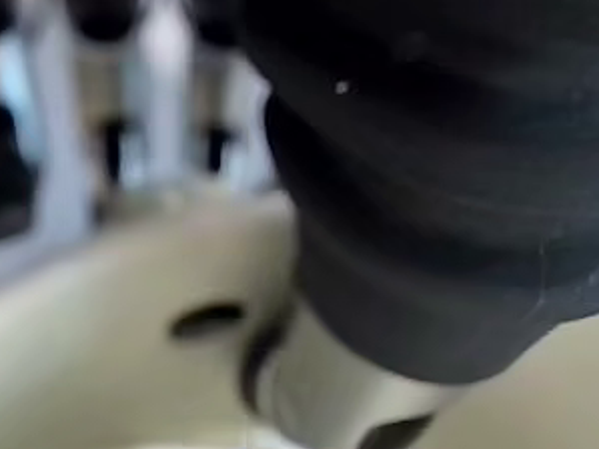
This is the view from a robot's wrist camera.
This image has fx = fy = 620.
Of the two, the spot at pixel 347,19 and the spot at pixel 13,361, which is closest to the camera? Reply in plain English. For the spot at pixel 347,19 versus the spot at pixel 13,361, closer to the camera is the spot at pixel 347,19.
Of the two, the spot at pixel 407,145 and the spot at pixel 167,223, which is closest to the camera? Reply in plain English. For the spot at pixel 407,145 versus the spot at pixel 167,223, closer to the camera is the spot at pixel 407,145.
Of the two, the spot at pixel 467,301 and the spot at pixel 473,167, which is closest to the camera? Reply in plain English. For the spot at pixel 467,301 versus the spot at pixel 473,167, closer to the camera is the spot at pixel 473,167.
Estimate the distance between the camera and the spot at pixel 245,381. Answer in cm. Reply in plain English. The depth of the spot at pixel 245,381 is 15 cm.
